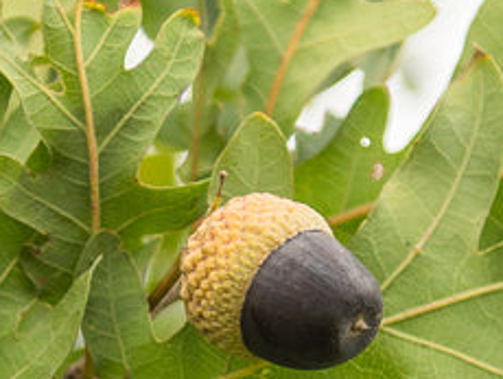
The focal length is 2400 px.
How broad is the acorn at pixel [278, 285]? Tell me briefly. Answer: Just about 18 mm.
Say the depth of the acorn at pixel [278, 285]. Tell me briefly. Answer: Approximately 266 mm.
